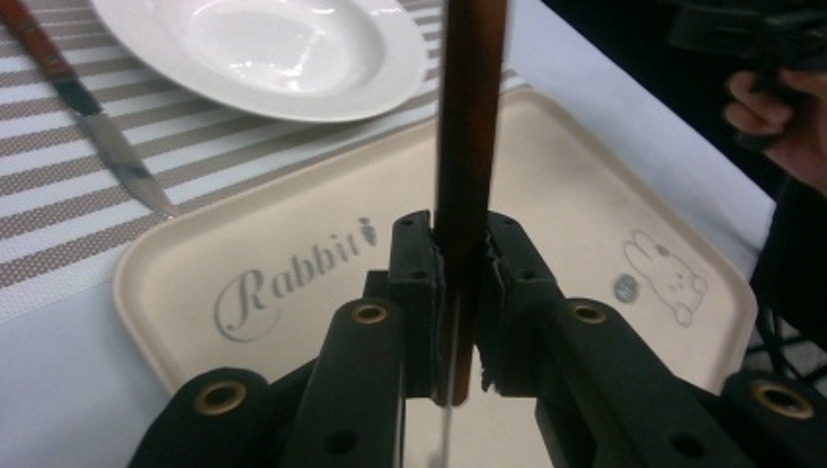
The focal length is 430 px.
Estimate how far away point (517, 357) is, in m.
0.079
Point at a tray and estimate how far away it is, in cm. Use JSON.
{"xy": [236, 277], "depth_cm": 20.5}
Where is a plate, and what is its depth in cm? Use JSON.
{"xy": [315, 61], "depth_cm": 31.2}
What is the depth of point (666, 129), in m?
0.496
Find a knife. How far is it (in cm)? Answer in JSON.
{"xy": [119, 156], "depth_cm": 21.7}
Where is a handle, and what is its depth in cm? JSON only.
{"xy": [36, 39], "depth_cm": 22.9}
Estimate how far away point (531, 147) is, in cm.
36.4
